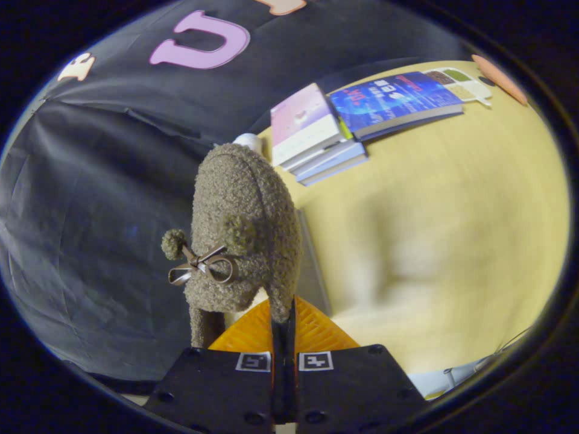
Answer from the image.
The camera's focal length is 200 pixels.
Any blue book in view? Yep
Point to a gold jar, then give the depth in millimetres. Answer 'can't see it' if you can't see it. can't see it
